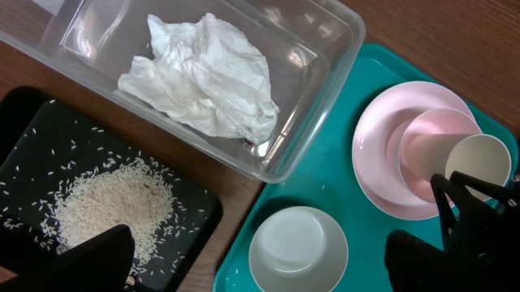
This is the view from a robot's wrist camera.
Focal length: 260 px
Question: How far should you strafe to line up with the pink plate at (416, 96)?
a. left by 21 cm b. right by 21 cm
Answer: b.

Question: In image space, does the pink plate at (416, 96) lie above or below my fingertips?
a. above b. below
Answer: a.

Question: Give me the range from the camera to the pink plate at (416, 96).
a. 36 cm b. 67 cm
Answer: a.

